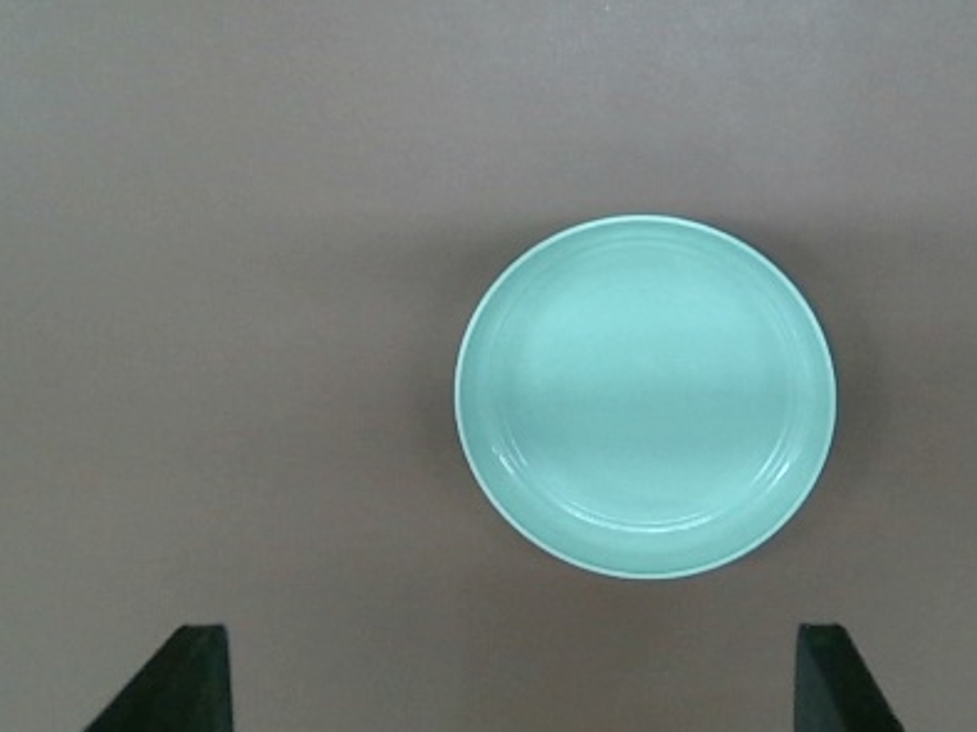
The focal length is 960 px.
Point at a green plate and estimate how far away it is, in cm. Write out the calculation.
Pixel: (649, 394)
Edge pixels: (513, 265), (776, 527)
Apparent size = sqrt((776 - 513)**2 + (527 - 265)**2) = 371 px
True size ~ 19.7 cm
Depth = focal length * true size / apparent size = 960 * 19.7 / 371 = 51.0 cm
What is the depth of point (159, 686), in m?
0.128
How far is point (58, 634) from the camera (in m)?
0.590
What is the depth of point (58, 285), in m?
0.547
